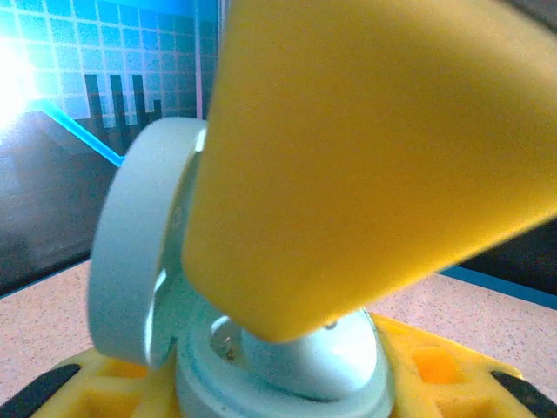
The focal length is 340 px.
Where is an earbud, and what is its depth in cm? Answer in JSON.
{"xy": [327, 365], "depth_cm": 4.6}
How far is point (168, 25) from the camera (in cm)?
62.4
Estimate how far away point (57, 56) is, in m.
0.485
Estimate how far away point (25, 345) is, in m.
0.399
